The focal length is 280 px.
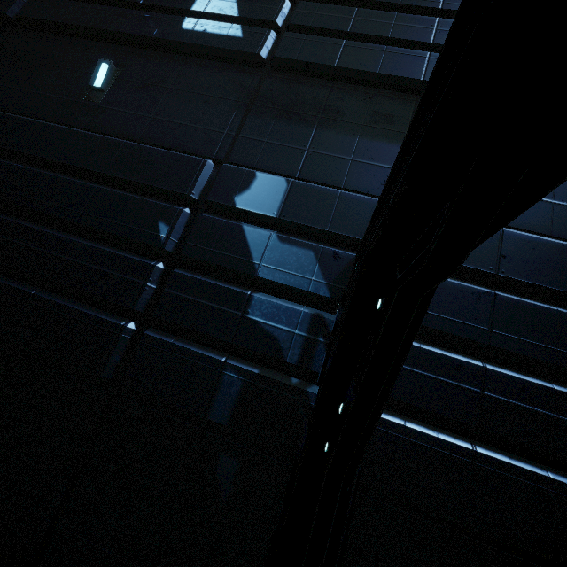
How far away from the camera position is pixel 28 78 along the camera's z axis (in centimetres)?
584

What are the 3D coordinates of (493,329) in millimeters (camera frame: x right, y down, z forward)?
(2564, 558, 3469)

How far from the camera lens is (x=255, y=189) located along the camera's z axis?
435 cm

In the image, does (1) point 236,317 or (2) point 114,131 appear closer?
(1) point 236,317

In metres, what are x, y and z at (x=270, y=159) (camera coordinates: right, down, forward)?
(-0.22, -2.09, 4.77)

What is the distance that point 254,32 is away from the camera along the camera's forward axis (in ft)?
17.9

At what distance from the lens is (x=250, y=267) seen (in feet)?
13.0

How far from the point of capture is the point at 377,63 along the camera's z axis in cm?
498

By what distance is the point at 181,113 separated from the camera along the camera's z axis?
17.2 ft

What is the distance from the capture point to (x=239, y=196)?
433 centimetres

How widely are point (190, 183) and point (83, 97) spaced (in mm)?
3367

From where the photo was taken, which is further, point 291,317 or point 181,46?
point 181,46

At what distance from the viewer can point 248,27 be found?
5.52 meters

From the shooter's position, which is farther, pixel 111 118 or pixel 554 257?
pixel 111 118

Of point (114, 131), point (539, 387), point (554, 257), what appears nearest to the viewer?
point (539, 387)

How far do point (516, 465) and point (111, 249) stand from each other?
576 centimetres

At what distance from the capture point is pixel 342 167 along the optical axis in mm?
4609

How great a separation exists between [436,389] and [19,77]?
373 inches

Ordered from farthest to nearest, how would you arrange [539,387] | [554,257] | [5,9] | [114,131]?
1. [5,9]
2. [114,131]
3. [554,257]
4. [539,387]

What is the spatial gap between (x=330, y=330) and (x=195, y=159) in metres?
3.47

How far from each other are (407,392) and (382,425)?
475 millimetres

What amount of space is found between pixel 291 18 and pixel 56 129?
4.88 m

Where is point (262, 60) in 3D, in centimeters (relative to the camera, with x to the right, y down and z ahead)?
(-39, -419, 533)
